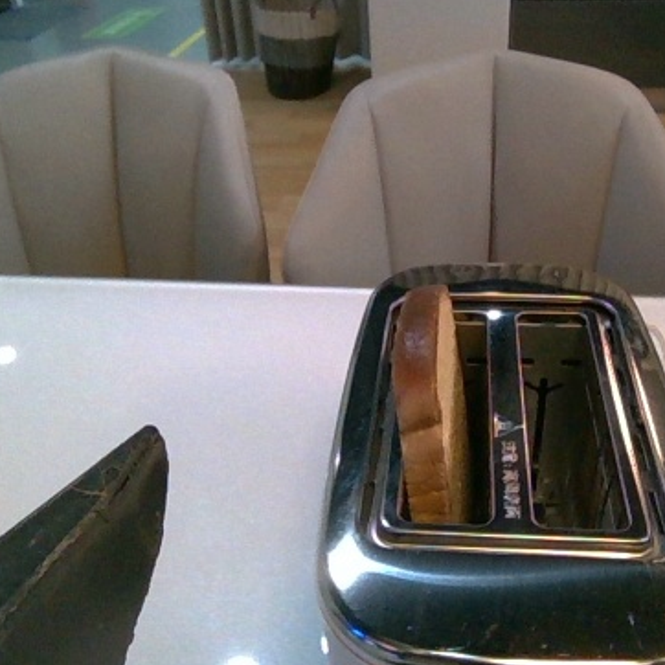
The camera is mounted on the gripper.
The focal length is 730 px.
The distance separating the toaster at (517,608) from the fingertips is seventeen centimetres.
